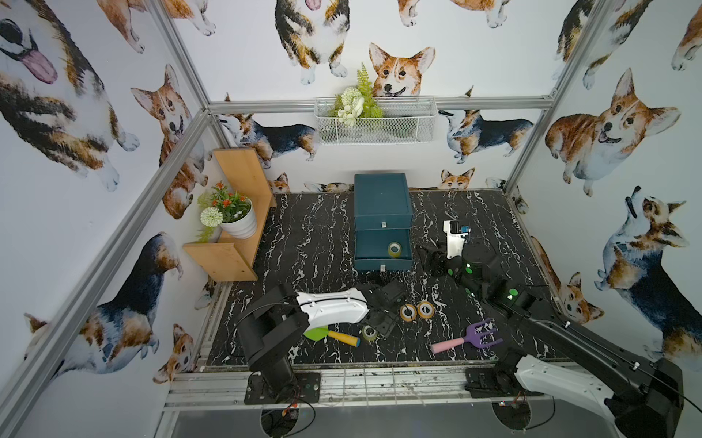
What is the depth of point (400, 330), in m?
0.85
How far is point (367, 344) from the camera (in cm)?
82.9
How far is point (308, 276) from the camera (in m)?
0.98
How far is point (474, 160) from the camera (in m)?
1.16
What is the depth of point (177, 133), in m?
0.80
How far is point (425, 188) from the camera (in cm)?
128.6
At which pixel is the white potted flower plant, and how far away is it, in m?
(220, 208), 0.886 m
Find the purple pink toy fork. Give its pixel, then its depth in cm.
(474, 337), 83.9 cm
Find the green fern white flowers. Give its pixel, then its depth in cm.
(353, 103), 80.7 cm
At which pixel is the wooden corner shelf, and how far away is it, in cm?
(228, 258), 83.4 cm
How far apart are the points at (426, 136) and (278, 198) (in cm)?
70.1
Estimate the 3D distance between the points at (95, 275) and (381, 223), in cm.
67.8
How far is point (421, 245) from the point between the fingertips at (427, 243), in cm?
4.5
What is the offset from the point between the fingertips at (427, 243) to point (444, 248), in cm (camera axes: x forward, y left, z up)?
-9.4, -2.0, -0.3
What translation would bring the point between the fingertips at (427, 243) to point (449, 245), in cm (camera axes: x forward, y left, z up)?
-10.0, -3.3, 0.7
